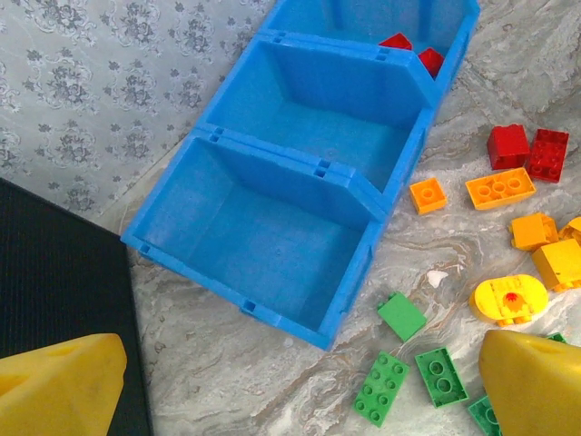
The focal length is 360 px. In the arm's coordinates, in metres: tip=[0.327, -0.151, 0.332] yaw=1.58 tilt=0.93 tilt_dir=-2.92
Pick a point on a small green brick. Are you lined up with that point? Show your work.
Small green brick: at (384, 381)
Where the gripper would land if lowered straight down: (381, 381)
Error right in the image ≈ 0.003 m
Error up in the image ≈ 0.000 m
Image right, in the arm's axes = (cos(yaw), sin(yaw)) = (cos(1.58), sin(1.58)) = (-0.009, 1.000)
Image up, in the arm's axes = (-sin(yaw), cos(yaw)) = (-1.000, -0.009)
Move = error right × image right + error up × image up = 0.003 × (-0.009, 1.000) + 0.000 × (-1.000, -0.009) = (0.000, 0.003) m
Target = tip + move = (0.327, -0.151) + (0.000, 0.003) = (0.327, -0.148) m
Distance to move = √(0.000² + 0.003²) = 0.003 m
Lined up (within 0.02 m)? 0.003 < 0.02, so yes
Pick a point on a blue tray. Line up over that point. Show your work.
Blue tray: at (269, 209)
Where the gripper would land if lowered straight down: (381, 381)
Error right in the image ≈ -0.126 m
Error up in the image ≈ 0.209 m
Image right, in the arm's axes = (cos(yaw), sin(yaw)) = (cos(1.58), sin(1.58)) = (-0.009, 1.000)
Image up, in the arm's axes = (-sin(yaw), cos(yaw)) = (-1.000, -0.009)
Move = error right × image right + error up × image up = -0.126 × (-0.009, 1.000) + 0.209 × (-1.000, -0.009) = (-0.208, -0.128) m
Target = tip + move = (0.327, -0.151) + (-0.208, -0.128) = (0.119, -0.279) m
Distance to move = √((-0.208)² + (-0.128)²) = 0.244 m
Lined up to begin with (within 0.02 m)? 0.244 ≥ 0.02, so no
